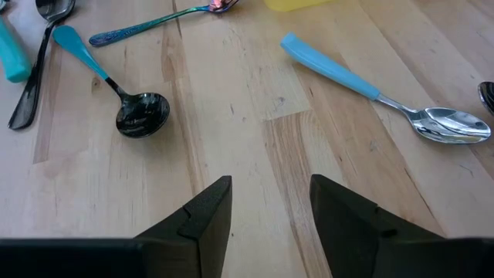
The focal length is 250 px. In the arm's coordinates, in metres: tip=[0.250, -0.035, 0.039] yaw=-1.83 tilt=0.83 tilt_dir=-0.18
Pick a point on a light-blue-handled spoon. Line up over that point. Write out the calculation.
Light-blue-handled spoon: pixel (450, 127)
Spot straight below the gripper: (273, 212)
Gap right in the image: about 0.117 m
Gap up in the image: about 0.048 m
Image right, in the arm's axes = (cos(yaw), sin(yaw)) = (cos(-1.83), sin(-1.83)) = (-0.256, -0.967)
Image up, in the arm's axes = (-sin(yaw), cos(yaw)) = (0.967, -0.256)
Move = gap right * image right + gap up * image up = 0.117 * (-0.256, -0.967) + 0.048 * (0.967, -0.256) = (0.016, -0.125) m
Target = tip + move = (0.250, -0.035) + (0.016, -0.125) = (0.266, -0.160) m
Distance to move = sqrt(0.016^2 + (-0.125)^2) = 0.126 m
Lined up to begin with (within 0.02 m)? 0.126 >= 0.02, so no
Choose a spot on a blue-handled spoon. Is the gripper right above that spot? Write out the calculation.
Blue-handled spoon: pixel (144, 110)
Spot straight below the gripper: (273, 212)
Gap right in the image: about -0.091 m
Gap up in the image: about 0.072 m
Image right, in the arm's axes = (cos(yaw), sin(yaw)) = (cos(-1.83), sin(-1.83)) = (-0.256, -0.967)
Image up, in the arm's axes = (-sin(yaw), cos(yaw)) = (0.967, -0.256)
Move = gap right * image right + gap up * image up = -0.091 * (-0.256, -0.967) + 0.072 * (0.967, -0.256) = (0.093, 0.070) m
Target = tip + move = (0.250, -0.035) + (0.093, 0.070) = (0.343, 0.035) m
Distance to move = sqrt(0.093^2 + 0.070^2) = 0.116 m
Lined up (within 0.02 m)? 0.116 >= 0.02, so no
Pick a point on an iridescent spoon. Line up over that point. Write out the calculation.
Iridescent spoon: pixel (98, 42)
Spot straight below the gripper: (273, 212)
Gap right in the image: about -0.164 m
Gap up in the image: about 0.166 m
Image right, in the arm's axes = (cos(yaw), sin(yaw)) = (cos(-1.83), sin(-1.83)) = (-0.256, -0.967)
Image up, in the arm's axes = (-sin(yaw), cos(yaw)) = (0.967, -0.256)
Move = gap right * image right + gap up * image up = -0.164 * (-0.256, -0.967) + 0.166 * (0.967, -0.256) = (0.203, 0.116) m
Target = tip + move = (0.250, -0.035) + (0.203, 0.116) = (0.453, 0.081) m
Distance to move = sqrt(0.203^2 + 0.116^2) = 0.234 m
Lined up to begin with (within 0.02 m)? 0.234 >= 0.02, so no
